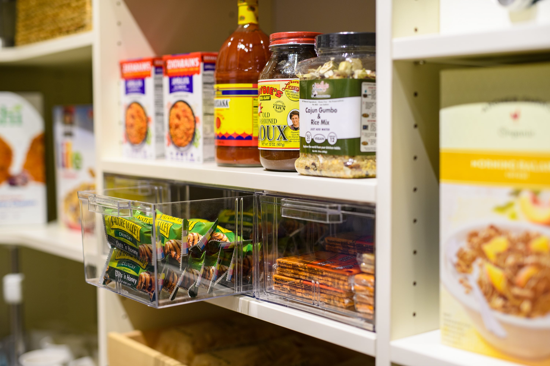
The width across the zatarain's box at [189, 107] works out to 7.3 cm.
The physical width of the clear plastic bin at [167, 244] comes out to 15.9 cm.
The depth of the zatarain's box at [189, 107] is 121.9 cm.
